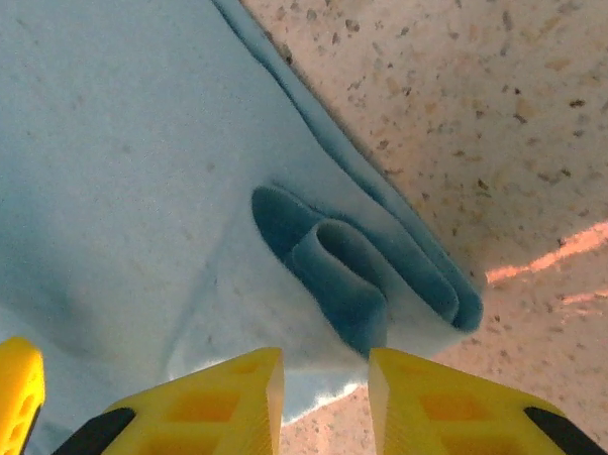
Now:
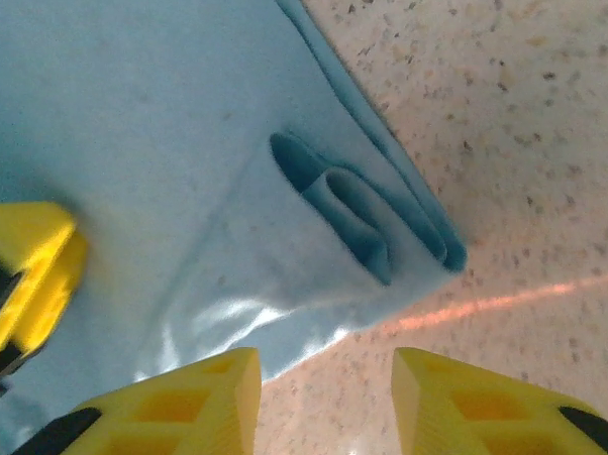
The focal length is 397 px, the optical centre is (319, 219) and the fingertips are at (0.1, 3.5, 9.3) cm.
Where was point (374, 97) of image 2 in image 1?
[368, 137]
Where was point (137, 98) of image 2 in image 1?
[120, 149]
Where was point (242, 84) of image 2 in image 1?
[222, 134]
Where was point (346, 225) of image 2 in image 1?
[340, 283]
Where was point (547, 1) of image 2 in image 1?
[569, 16]
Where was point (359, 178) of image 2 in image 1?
[354, 228]
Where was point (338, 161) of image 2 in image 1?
[331, 212]
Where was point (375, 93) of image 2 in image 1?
[371, 131]
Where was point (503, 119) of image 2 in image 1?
[523, 154]
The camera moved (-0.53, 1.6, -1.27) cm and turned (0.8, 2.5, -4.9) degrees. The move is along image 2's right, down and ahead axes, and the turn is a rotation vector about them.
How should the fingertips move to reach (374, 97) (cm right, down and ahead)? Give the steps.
Match in image 1: (368, 137)
Lens distortion: small
Corrected for the turn = (368, 137) rotated by (-0.8, -2.5, 4.9) degrees = (357, 147)
Parallax in y = 147 - 97 = 50 px
Pixels from centre = 147 - 219 = -72 px
Depth = (focal length · move down - pixels from centre · move ahead) / parallax = (397 · 1.6 - (-72) · (-1.27)) / 50 = (635.2 - 91.44) / 50 = 543.76 / 50 = 10.9 cm
Right of the camera = (x - centre x) · depth / focal length = (374 - 319) · 10.9 / 397 = 1.5 cm
Down from the camera = (y - centre y) · depth / focal length = (97 - 219) · 10.9 / 397 = -3.3 cm
From the fingertips = (right, down, depth) - fingertips = (1.5, -3.3, 10.9) - (0.1, 3.5, 9.3) = (1.4, -6.8, 1.6) cm
Between the fingers? no
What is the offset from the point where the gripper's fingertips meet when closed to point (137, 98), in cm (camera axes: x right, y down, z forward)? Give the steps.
Match in image 1: (120, 149)
Lens distortion: small
Corrected for the turn = (120, 149) rotated by (-0.8, -2.5, 4.9) degrees = (105, 135)
Parallax in y = 135 - 98 = 37 px
Pixels from centre = 135 - 219 = -84 px
Depth = (focal length · move down - pixels from centre · move ahead) / parallax = (397 · 1.6 - (-84) · (-1.27)) / 37 = (635.2 - 106.68) / 37 = 528.52 / 37 = 14.3 cm
Right of the camera = (x - centre x) · depth / focal length = (137 - 319) · 14.3 / 397 = -6.6 cm
Down from the camera = (y - centre y) · depth / focal length = (98 - 219) · 14.3 / 397 = -4.4 cm
From the fingertips = (right, down, depth) - fingertips = (-6.6, -4.4, 14.3) - (0.1, 3.5, 9.3) = (-6.7, -7.9, 5.0) cm
Between the fingers? no
